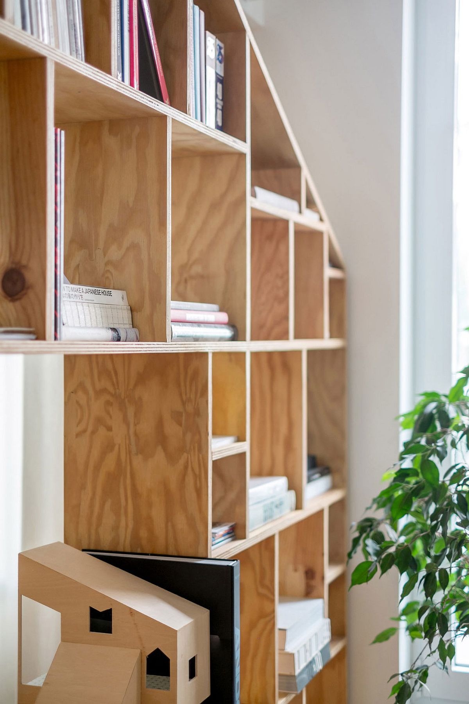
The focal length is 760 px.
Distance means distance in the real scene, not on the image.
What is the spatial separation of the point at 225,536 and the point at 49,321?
2.32ft

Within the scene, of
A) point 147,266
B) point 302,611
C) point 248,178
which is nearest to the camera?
point 147,266

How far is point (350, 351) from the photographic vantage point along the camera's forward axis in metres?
2.24

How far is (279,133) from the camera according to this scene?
69.9 inches

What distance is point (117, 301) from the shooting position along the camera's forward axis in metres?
1.22

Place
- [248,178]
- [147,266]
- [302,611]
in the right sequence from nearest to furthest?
[147,266], [248,178], [302,611]

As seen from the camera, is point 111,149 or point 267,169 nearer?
point 111,149

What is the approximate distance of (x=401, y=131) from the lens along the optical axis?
216 cm

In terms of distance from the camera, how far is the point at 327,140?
7.43 ft

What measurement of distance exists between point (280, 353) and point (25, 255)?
105 centimetres

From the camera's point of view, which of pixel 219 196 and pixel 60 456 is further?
pixel 60 456

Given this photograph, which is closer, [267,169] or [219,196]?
[219,196]

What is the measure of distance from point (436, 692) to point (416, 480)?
817mm

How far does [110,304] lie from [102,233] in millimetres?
147

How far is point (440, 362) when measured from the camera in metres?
2.27

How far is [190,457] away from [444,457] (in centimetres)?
67

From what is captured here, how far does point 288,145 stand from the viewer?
5.95 feet

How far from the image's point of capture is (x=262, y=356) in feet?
6.42

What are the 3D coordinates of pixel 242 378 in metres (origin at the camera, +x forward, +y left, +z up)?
(1.57, -0.02, -0.05)

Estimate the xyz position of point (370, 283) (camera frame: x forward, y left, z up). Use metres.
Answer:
(2.21, -0.40, 0.20)

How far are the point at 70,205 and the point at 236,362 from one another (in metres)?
0.48

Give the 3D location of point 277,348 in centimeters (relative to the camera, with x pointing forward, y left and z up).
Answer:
(171, -10, 1)

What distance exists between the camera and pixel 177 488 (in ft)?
4.54
